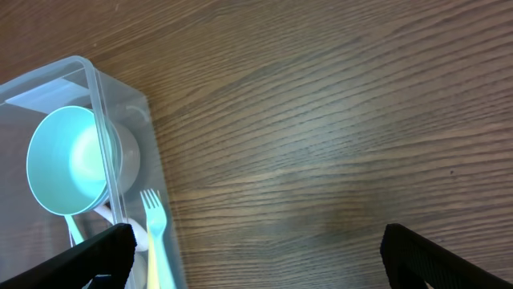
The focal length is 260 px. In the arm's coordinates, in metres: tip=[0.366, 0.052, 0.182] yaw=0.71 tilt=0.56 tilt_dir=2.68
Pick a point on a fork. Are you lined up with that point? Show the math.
Fork: at (155, 213)
Where the gripper would land: (296, 189)
Offset right in the picture: about -0.170 m
Offset up in the picture: about -0.034 m
Picture right, in the arm's axes = (cos(yaw), sin(yaw)) = (cos(0.71), sin(0.71)) = (0.758, 0.652)
Picture up, in the arm's axes = (-sin(yaw), cos(yaw)) = (-0.652, 0.758)
Move = offset right * picture right + offset up * picture up = -0.170 * (0.758, 0.652) + (-0.034) * (-0.652, 0.758) = (-0.107, -0.137) m
Goal = tip + move = (0.366, 0.052) + (-0.107, -0.137) = (0.259, -0.085) m
Distance to move = sqrt((-0.107)^2 + (-0.137)^2) = 0.174 m
Lined up (within 0.02 m)? 0.174 >= 0.02, so no
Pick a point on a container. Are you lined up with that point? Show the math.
Container: at (66, 83)
Where the gripper would land: (296, 189)
Offset right in the picture: about -0.239 m
Offset up in the picture: about 0.112 m
Picture right, in the arm's axes = (cos(yaw), sin(yaw)) = (cos(0.71), sin(0.71)) = (0.758, 0.652)
Picture up, in the arm's axes = (-sin(yaw), cos(yaw)) = (-0.652, 0.758)
Move = offset right * picture right + offset up * picture up = -0.239 * (0.758, 0.652) + 0.112 * (-0.652, 0.758) = (-0.254, -0.071) m
Goal = tip + move = (0.366, 0.052) + (-0.254, -0.071) = (0.112, -0.019) m
Distance to move = sqrt((-0.254)^2 + (-0.071)^2) = 0.264 m
Lined up (within 0.02 m)? 0.264 >= 0.02, so no
